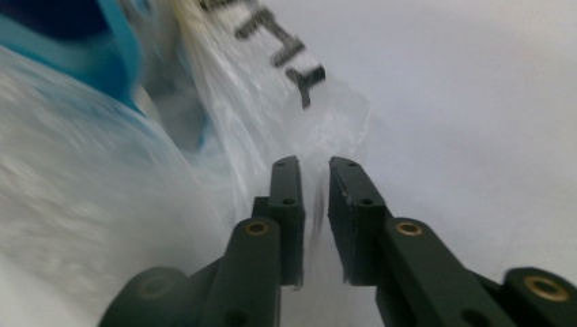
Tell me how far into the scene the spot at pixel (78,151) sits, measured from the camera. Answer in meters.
0.145 meters
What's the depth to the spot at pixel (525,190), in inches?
5.3 inches
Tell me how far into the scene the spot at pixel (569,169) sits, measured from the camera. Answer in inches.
5.5 inches
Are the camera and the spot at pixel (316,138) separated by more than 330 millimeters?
No
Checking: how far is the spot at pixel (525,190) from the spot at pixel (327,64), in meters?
0.123 meters
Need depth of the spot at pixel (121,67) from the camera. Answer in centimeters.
8.5 centimeters
